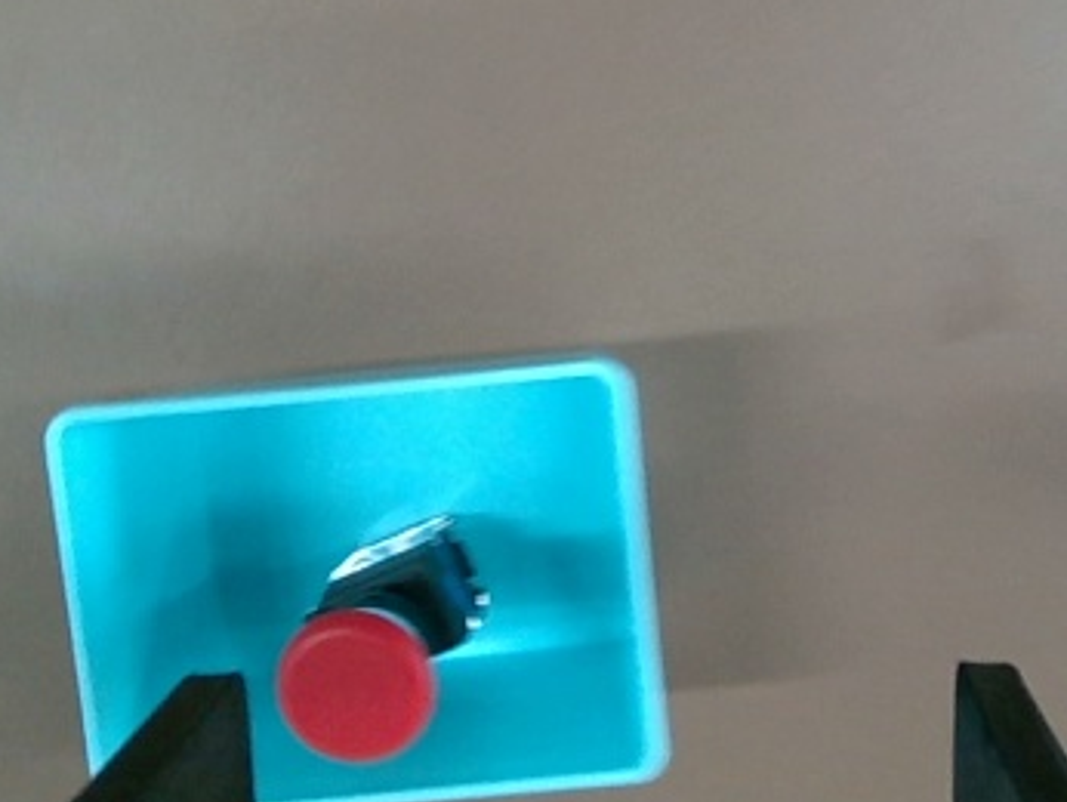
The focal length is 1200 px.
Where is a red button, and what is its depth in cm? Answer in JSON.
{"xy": [356, 677], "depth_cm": 28.8}
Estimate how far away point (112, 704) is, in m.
0.306
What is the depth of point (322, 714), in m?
0.289
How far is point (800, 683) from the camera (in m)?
0.371
